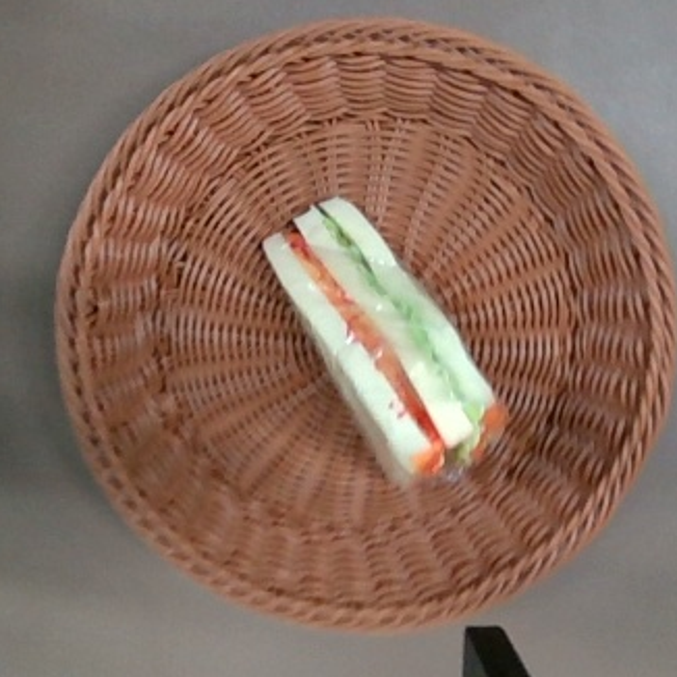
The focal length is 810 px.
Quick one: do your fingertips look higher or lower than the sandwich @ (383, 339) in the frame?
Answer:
lower
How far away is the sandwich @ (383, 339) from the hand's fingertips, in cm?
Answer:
approx. 18.6 cm
